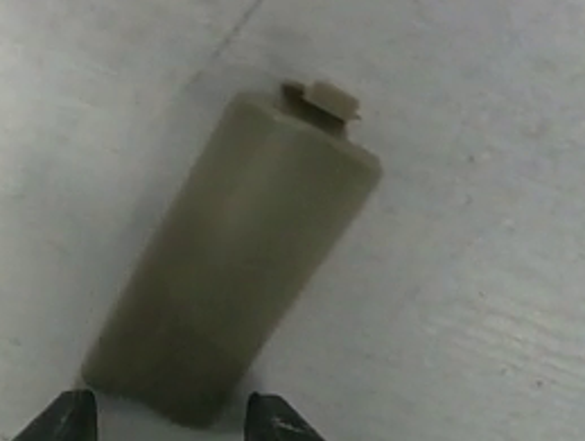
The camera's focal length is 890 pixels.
The picture puts the surface at <64, 173> at a depth of 5.1 inches.
The surface at <202, 35> appears at a camera distance of 5.0 inches.
The depth of the surface at <303, 10> is 5.0 inches.
The surface at <145, 62> is at a depth of 5.0 inches.
